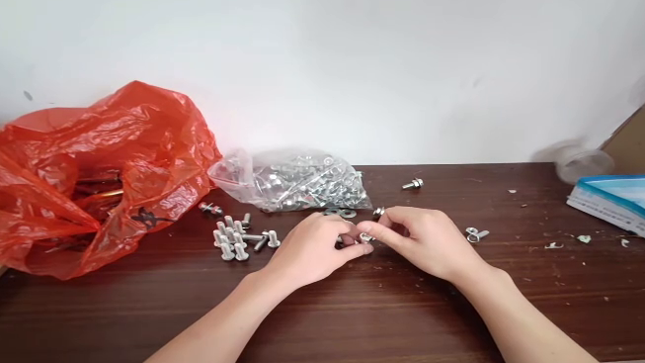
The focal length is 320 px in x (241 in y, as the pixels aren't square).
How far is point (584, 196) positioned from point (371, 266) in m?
0.323

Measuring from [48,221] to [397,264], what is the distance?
0.369 meters

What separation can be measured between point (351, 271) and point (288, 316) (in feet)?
0.294

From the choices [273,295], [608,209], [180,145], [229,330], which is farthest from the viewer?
[608,209]

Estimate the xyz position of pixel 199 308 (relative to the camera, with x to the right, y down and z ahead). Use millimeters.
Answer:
(-114, 154, 270)

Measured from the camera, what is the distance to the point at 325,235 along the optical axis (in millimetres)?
284

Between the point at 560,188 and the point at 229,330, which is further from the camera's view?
the point at 560,188

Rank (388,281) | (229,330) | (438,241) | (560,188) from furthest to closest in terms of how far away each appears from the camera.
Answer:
(560,188)
(388,281)
(438,241)
(229,330)

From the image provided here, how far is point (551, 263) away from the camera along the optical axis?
33.2 cm

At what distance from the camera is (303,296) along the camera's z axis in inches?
11.10

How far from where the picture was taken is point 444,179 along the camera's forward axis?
50.1 cm

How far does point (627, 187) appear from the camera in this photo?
0.392 m

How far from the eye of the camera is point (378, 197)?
0.451m

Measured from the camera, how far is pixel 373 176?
50.3 centimetres

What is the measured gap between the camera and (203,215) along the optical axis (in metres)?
0.399

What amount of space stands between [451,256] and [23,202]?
1.432 feet

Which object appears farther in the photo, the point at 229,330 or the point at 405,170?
the point at 405,170

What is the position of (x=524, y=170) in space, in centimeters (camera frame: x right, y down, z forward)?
(33.0, -2.0, 53.4)

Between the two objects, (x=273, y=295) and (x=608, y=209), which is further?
(x=608, y=209)

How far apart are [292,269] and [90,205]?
12.27 inches

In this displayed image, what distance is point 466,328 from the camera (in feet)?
0.818

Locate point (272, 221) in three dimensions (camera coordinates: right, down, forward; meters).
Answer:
(-0.065, 0.068, 0.403)

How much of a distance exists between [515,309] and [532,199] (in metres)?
0.288
